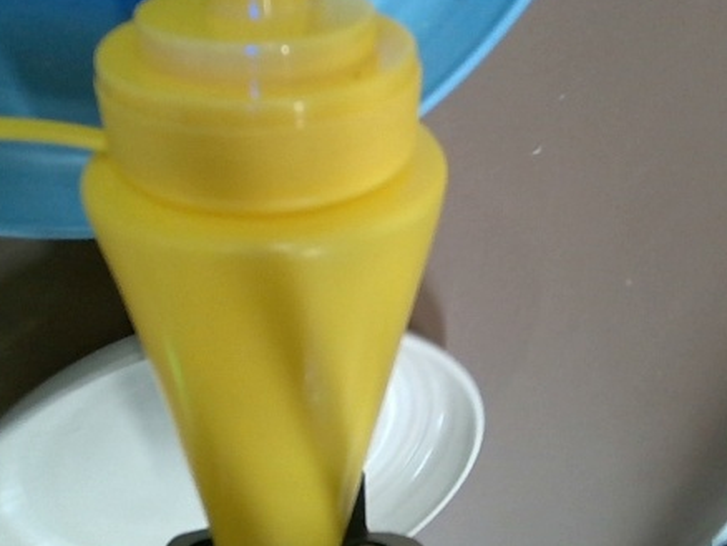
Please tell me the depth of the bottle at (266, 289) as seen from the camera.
It's 0.089 meters away.
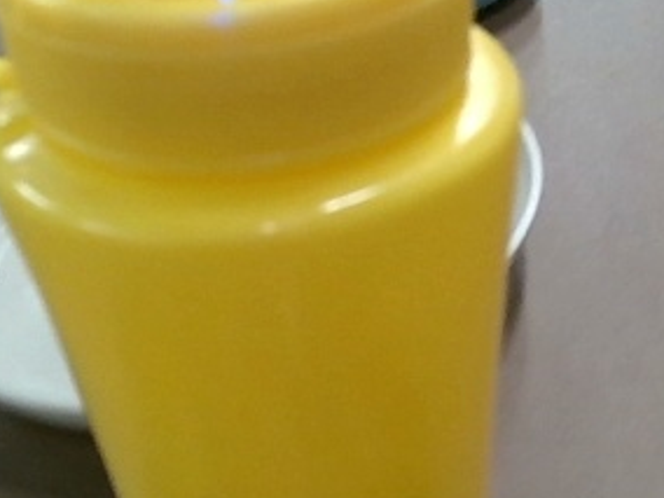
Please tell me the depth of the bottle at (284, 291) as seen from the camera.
It's 0.069 meters away.
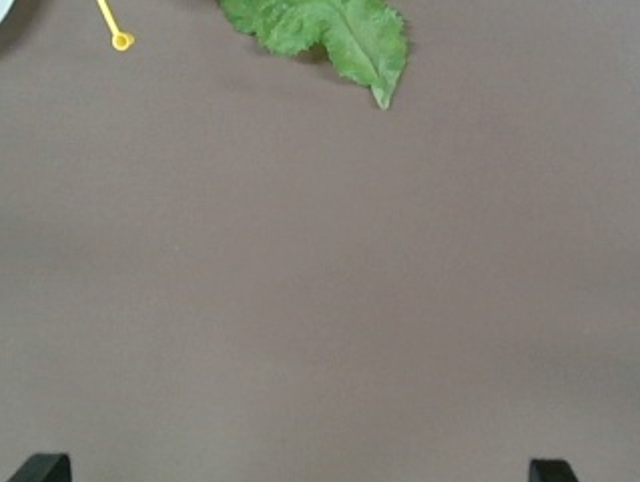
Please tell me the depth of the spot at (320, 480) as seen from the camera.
It's 0.688 meters away.
